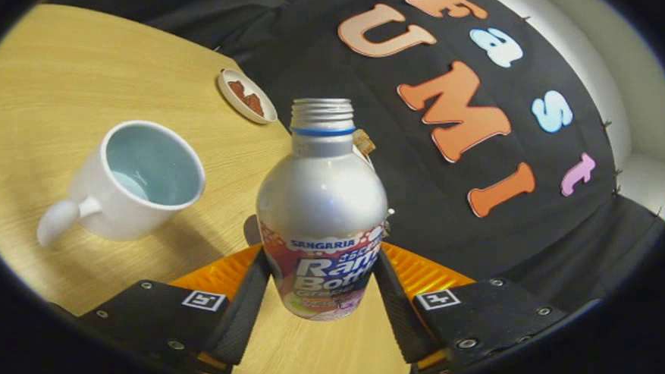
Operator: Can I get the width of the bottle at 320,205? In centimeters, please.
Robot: 6.3 cm or so.
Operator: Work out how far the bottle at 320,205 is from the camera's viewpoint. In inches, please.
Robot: It's 3.9 in away.
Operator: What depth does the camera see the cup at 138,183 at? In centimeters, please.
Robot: 18.0 cm, roughly.
